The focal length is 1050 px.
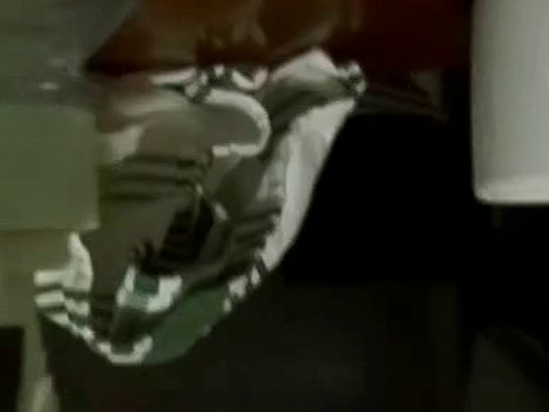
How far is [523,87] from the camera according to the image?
1.286 ft

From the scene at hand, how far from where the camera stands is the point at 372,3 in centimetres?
47.8

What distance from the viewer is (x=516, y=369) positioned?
157 mm

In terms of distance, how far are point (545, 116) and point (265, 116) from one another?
0.674ft

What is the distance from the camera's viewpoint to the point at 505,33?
40.1 centimetres

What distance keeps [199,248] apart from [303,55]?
0.112 meters

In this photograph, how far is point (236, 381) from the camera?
324.2 centimetres

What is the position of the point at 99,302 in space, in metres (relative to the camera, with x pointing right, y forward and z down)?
(-0.090, 0.538, 0.050)

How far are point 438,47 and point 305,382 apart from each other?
3.022 m

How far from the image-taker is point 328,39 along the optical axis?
1.741 feet

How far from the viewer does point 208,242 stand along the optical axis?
22.09 inches

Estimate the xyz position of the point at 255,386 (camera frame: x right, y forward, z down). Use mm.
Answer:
(-63, 3313, 566)

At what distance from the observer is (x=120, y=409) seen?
9.194ft
